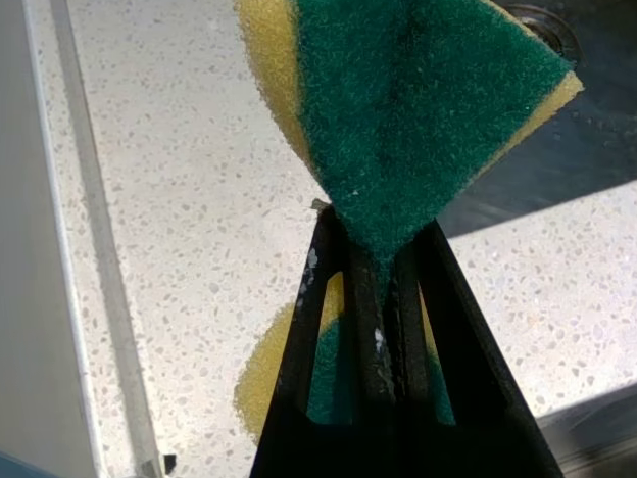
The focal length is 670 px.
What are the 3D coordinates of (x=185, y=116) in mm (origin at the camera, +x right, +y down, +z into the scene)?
(-80, -73, 400)

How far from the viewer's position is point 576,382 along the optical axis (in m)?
0.303

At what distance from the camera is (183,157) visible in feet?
1.259

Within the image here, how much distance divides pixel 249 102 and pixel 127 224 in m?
0.104

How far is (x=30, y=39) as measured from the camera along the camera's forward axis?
0.383m

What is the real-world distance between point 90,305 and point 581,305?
23.2 centimetres

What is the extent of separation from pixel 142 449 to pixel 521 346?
0.179 metres

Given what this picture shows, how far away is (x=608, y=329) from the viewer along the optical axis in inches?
12.38

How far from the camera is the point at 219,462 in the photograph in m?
0.302

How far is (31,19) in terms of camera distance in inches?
15.37

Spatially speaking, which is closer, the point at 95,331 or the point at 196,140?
the point at 95,331

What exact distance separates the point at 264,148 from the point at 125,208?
0.281 feet

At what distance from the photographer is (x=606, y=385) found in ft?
0.985

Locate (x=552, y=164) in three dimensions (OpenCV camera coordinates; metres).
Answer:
(0.221, -0.069, 0.628)

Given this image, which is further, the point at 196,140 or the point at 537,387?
the point at 196,140

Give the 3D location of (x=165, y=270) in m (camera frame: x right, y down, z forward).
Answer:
(-0.080, 0.017, 0.349)

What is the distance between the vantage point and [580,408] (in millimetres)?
305

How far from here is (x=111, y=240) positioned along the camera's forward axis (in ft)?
1.155

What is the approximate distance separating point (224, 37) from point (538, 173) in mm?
334
